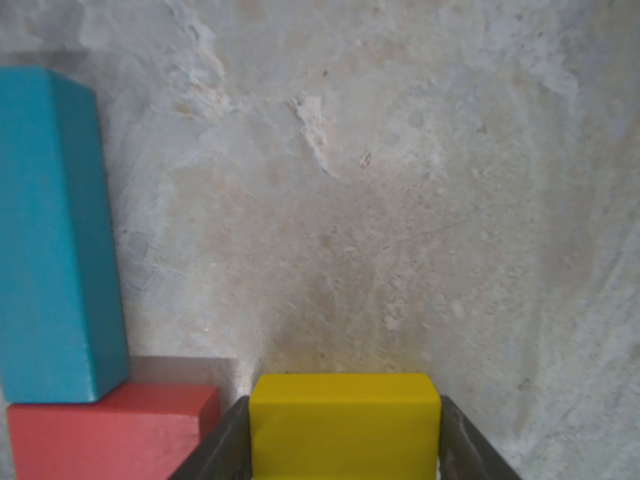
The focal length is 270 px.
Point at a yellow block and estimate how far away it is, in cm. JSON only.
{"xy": [336, 425], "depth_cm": 8.1}
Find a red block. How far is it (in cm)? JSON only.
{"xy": [131, 435], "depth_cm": 8.6}
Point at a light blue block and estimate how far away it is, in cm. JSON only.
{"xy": [40, 225], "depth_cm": 7.8}
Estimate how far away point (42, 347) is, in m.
0.083
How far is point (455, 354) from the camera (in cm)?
9.8
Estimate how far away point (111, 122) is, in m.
0.087
